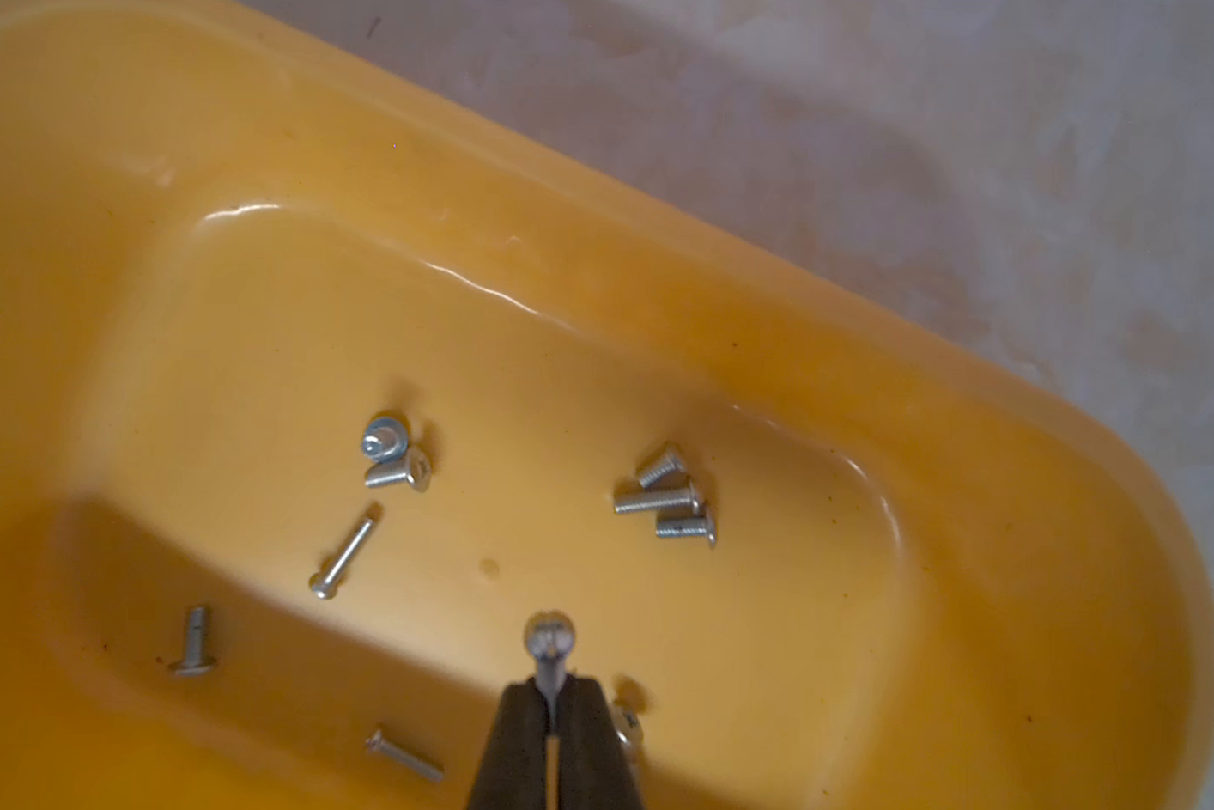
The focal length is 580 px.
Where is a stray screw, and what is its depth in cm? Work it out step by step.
Location: (377, 741)
Endpoints: (370, 735), (439, 781)
Apparent span = sqrt((439 - 370)^2 + (781 - 735)^2) = 83 px
Actual span: about 2.3 cm
Depth = focal length * actual span / apparent span = 580 * 2.3 / 83 = 16.1 cm
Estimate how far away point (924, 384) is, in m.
0.104
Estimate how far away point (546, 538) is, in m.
0.159
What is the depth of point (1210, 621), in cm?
9.8
